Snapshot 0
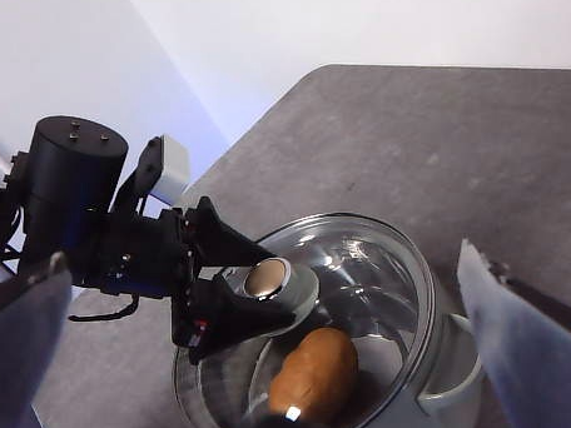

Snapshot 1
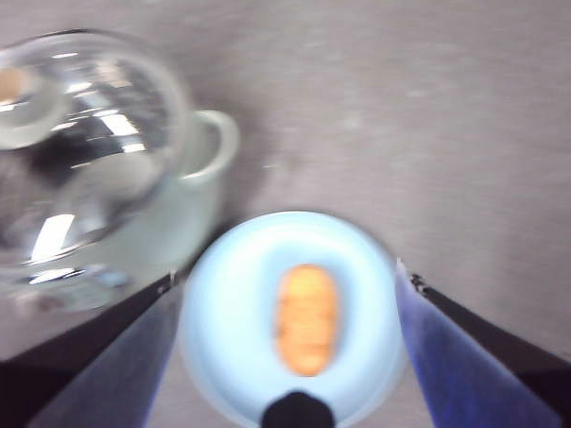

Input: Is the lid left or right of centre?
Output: left
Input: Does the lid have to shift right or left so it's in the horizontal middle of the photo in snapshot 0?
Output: left
